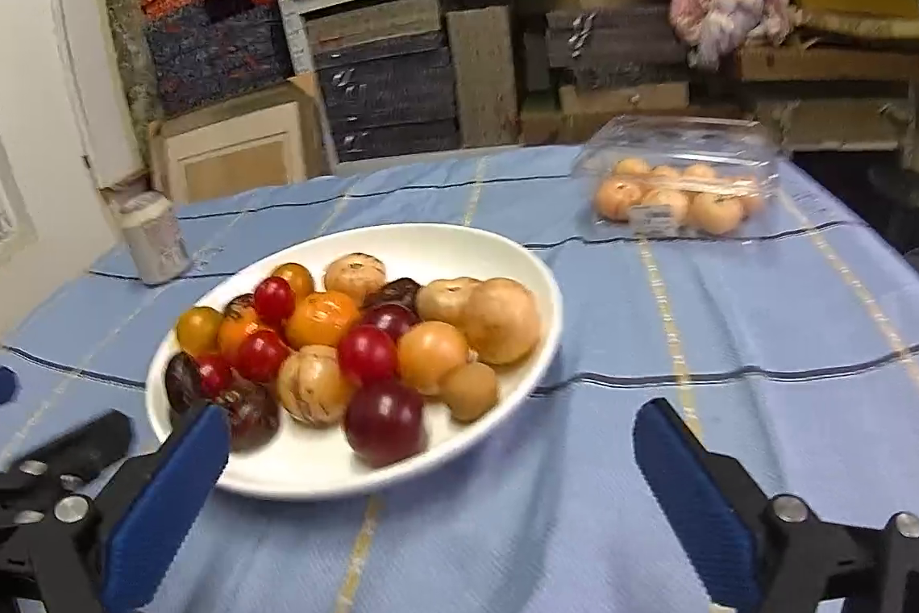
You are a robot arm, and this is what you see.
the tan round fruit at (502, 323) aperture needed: 3.9 cm
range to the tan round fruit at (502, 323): 24.9 cm
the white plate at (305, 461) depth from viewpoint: 23.2 cm
